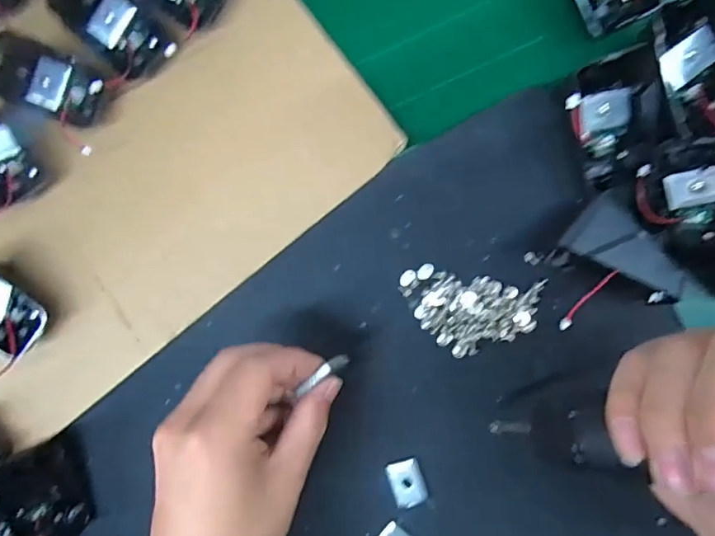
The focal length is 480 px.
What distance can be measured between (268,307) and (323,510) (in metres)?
0.137

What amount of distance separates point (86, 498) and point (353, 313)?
0.762 ft

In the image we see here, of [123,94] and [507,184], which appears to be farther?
[123,94]

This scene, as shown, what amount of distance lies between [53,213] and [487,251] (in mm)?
305

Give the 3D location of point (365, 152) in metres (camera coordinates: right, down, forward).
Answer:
(0.007, -0.088, 0.370)

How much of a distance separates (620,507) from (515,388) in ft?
0.286

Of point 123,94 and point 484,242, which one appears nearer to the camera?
point 484,242

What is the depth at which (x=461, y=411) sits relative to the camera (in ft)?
0.969

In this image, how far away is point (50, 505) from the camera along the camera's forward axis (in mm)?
337

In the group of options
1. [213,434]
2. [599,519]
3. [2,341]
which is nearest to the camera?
[213,434]

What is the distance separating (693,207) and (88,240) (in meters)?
0.387

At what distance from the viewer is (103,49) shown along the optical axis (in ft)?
1.044

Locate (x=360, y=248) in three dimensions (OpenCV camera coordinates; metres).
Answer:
(0.002, -0.012, 0.305)

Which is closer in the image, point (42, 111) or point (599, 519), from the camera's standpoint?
point (599, 519)

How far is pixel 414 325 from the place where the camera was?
0.299 metres

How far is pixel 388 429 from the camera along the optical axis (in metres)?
0.307

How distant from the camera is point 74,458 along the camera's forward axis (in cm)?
34.8

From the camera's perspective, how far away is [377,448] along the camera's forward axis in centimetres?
30.8

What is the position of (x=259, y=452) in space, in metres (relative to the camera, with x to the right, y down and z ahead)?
(-0.046, 0.087, 0.228)

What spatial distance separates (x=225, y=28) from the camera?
0.324m

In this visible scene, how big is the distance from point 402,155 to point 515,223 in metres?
0.080

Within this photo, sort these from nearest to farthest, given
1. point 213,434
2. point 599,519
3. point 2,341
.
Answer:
point 213,434 → point 599,519 → point 2,341

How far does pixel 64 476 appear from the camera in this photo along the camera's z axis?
34.6cm
